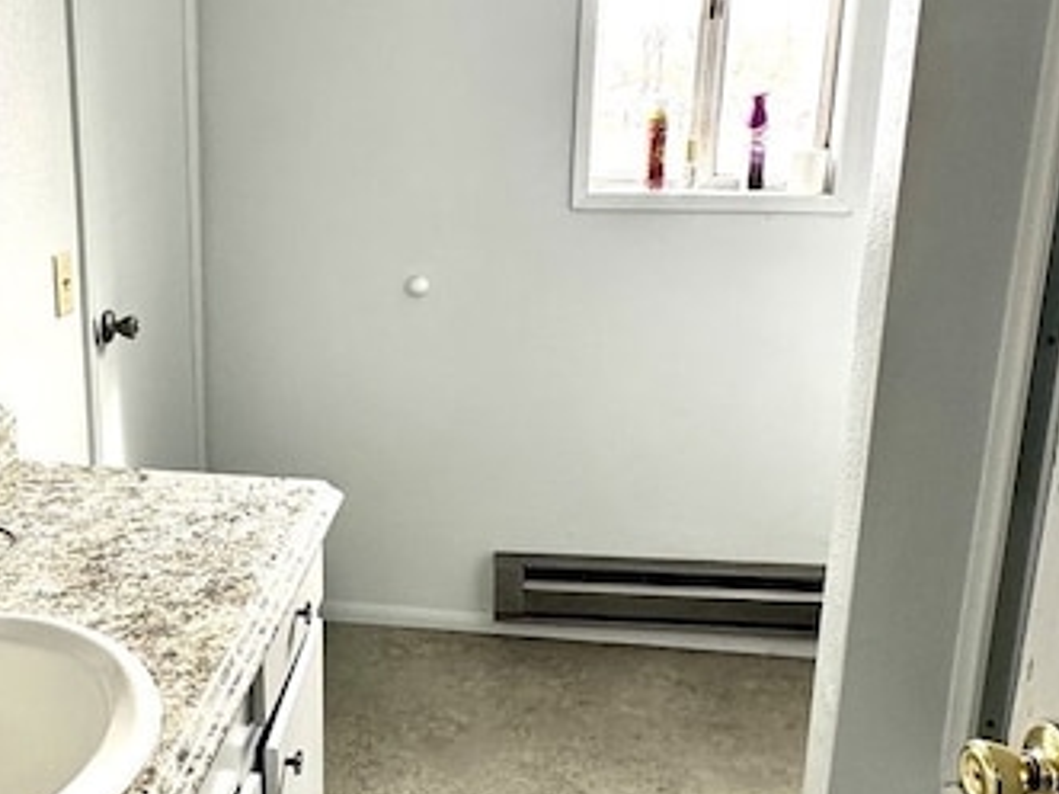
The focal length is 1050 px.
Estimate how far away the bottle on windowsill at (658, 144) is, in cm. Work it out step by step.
Opposite edges: (658, 107), (653, 192)
Physical size: about 20.9 cm
Size in the image = sqrt((658 - 653)^2 + (192 - 107)^2) = 85 px
Depth = focal length * physical size / size in the image = 1050 * 20.9 / 85 = 258.2 cm
